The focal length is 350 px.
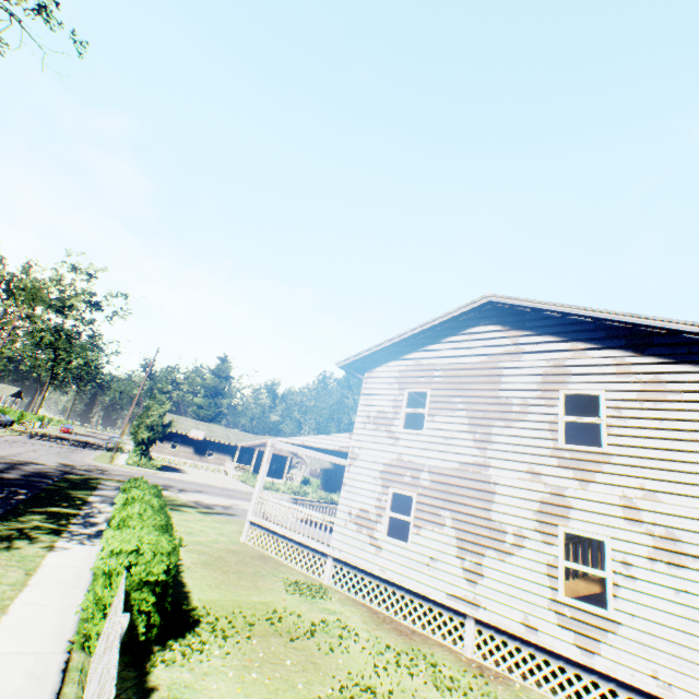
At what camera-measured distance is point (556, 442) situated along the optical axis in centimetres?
939

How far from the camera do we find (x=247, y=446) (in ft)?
159

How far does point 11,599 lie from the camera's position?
661 centimetres

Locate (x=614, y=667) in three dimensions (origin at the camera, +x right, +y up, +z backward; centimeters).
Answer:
(546, -657, -721)

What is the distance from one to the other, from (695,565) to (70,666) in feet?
37.1

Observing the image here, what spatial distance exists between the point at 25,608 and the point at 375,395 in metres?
10.6

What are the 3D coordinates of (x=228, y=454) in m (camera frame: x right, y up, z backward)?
(-17.87, -15.61, -51.75)

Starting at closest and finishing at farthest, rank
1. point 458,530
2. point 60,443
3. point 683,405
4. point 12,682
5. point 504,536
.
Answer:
point 12,682 < point 683,405 < point 504,536 < point 458,530 < point 60,443

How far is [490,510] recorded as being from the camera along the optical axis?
9734 mm

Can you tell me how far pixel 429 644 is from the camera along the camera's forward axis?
8.96 m

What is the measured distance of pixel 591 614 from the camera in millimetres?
7719

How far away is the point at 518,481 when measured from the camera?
9.60m

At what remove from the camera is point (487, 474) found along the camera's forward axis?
33.3 ft

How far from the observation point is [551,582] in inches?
328

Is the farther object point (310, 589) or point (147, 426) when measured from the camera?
point (147, 426)

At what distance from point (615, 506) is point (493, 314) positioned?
6.37m

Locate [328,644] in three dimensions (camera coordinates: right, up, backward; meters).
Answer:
(-0.47, -6.58, -7.79)

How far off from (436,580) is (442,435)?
409 cm

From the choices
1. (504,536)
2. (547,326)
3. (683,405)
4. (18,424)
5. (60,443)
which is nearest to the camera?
(683,405)

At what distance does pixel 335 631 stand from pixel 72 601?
18.8ft

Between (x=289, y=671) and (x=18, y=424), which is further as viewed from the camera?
(x=18, y=424)

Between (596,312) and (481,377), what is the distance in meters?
3.63

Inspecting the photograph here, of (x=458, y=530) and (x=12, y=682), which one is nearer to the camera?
(x=12, y=682)
